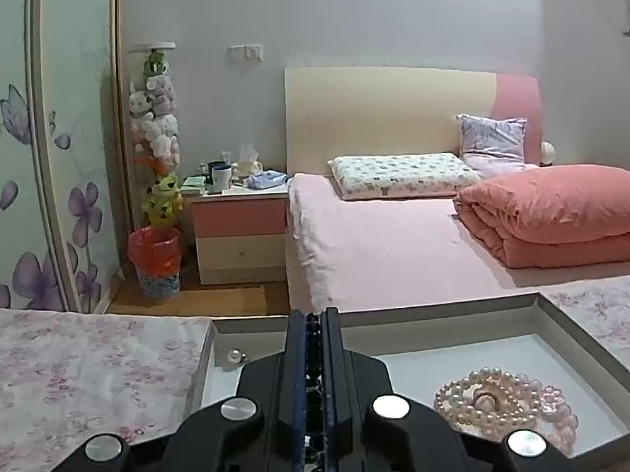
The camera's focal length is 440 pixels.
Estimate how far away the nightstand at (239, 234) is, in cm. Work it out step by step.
Physical size ≈ 47.1 cm
Edges: (236, 186), (243, 282)
Apparent size = √((243 - 236)² + (282 - 186)²) = 96 px
Depth = focal length × physical size / apparent size = 440 × 47.1 / 96 = 215.9 cm
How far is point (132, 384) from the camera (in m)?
0.326
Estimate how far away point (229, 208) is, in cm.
199.3
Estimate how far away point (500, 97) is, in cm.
225.1
